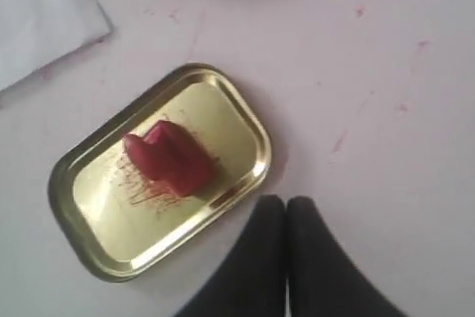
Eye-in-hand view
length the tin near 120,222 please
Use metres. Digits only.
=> 0.133
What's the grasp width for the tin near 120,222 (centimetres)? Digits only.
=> 8.7
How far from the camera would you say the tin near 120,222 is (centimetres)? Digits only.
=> 29.3
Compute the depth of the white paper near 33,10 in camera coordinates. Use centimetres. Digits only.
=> 32.2
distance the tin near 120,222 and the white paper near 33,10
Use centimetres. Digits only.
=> 15.1
